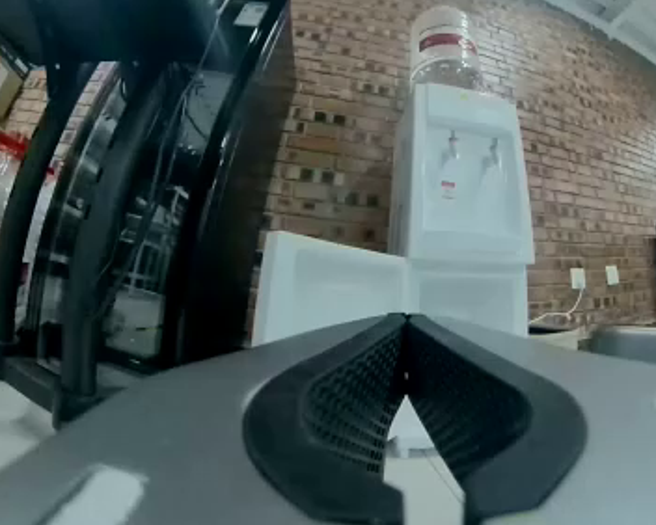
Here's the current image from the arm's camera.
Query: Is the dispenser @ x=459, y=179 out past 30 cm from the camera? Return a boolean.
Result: true
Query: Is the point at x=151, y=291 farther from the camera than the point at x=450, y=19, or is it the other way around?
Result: I think the point at x=450, y=19.
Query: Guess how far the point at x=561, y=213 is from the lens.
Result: The depth is 93.4 cm.
